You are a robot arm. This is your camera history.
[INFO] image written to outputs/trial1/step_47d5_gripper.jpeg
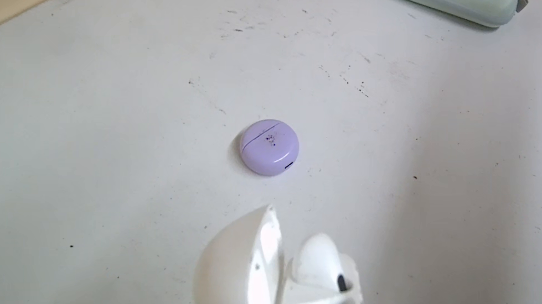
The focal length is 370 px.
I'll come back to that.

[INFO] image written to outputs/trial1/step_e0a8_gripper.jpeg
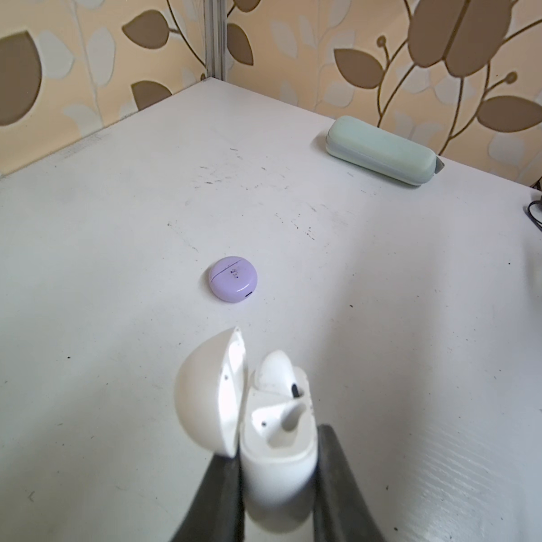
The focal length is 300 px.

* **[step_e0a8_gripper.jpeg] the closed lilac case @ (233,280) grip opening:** 48mm
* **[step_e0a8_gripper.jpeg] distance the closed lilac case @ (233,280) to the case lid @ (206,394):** 224mm
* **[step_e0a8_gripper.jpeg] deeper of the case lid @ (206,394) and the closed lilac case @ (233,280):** The closed lilac case
